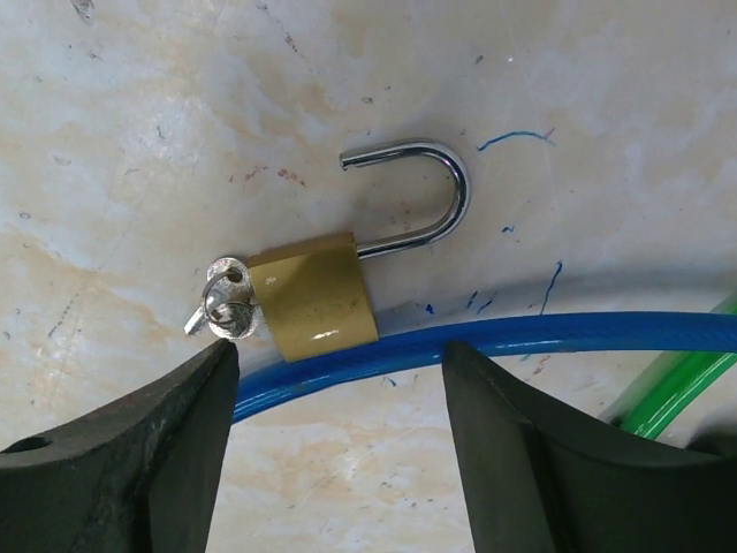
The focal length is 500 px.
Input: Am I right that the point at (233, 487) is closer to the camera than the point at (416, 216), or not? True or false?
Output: False.
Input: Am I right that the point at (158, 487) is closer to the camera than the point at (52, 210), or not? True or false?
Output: True.
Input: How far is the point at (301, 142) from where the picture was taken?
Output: 131mm.
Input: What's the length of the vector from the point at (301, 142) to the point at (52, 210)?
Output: 72mm.
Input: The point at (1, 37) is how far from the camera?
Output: 112mm.
